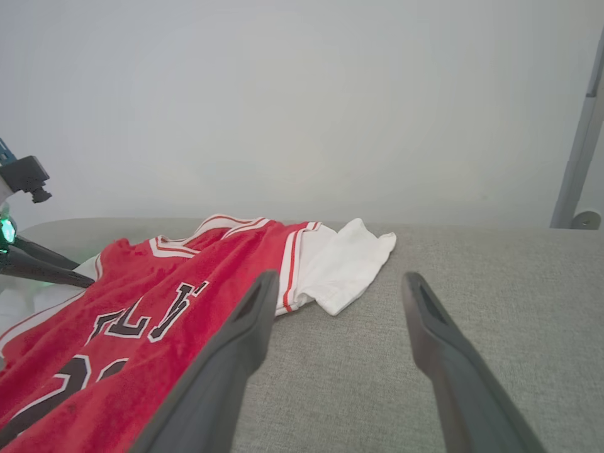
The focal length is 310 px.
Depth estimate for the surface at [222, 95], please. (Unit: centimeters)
48.9

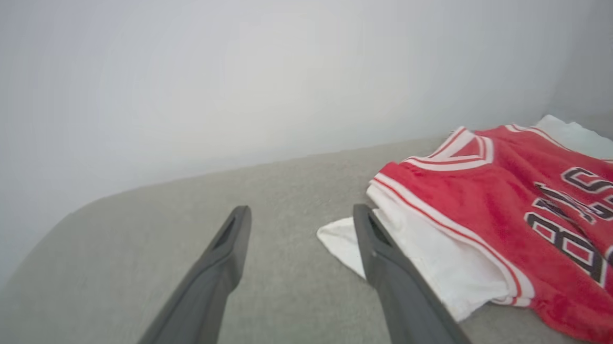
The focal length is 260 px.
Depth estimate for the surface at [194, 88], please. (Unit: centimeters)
40.0

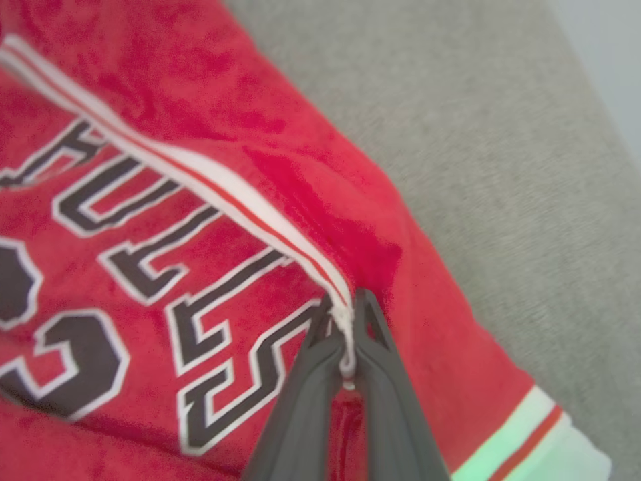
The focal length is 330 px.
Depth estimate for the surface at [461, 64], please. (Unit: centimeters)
18.4

